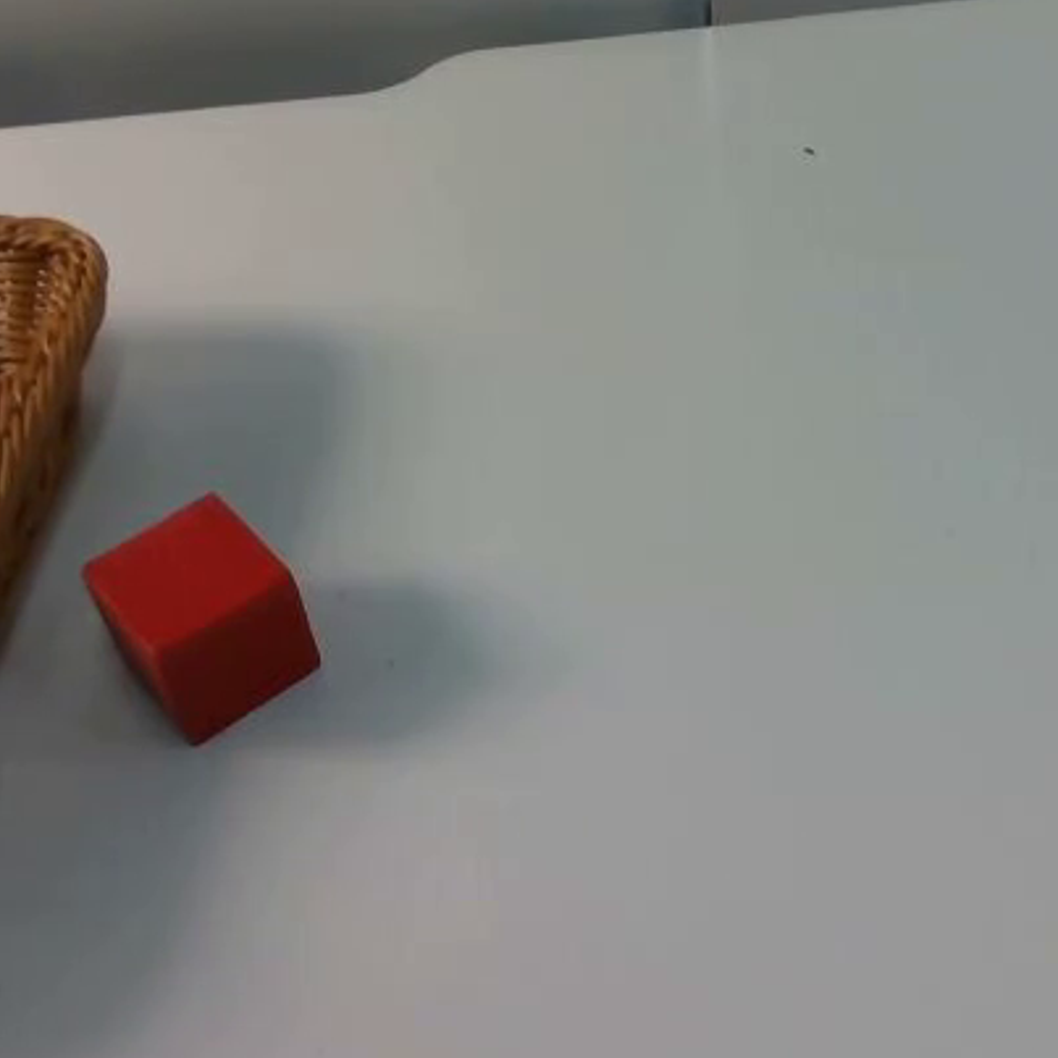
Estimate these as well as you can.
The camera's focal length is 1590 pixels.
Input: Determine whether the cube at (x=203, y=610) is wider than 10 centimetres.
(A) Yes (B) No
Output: (B)
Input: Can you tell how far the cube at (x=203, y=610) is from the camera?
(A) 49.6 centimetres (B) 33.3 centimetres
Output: (A)
